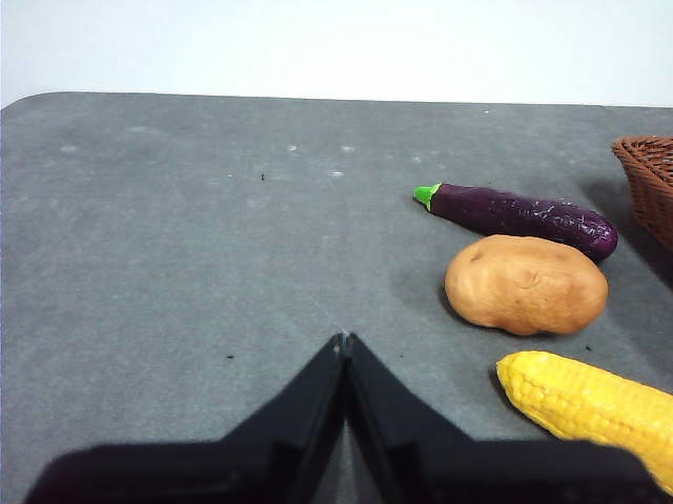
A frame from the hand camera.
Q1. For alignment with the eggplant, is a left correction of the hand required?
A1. no

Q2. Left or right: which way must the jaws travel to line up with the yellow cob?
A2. right

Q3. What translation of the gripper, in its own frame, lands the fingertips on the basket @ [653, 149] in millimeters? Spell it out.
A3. right: two hundred eighty-seven millimetres, then up: six millimetres, then forward: three hundred thirty-seven millimetres

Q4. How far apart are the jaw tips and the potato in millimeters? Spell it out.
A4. one hundred seventy-nine millimetres

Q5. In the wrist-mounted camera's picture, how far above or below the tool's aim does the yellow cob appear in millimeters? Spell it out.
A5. down: seventy-two millimetres

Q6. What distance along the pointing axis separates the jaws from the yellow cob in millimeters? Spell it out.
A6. seventy-one millimetres

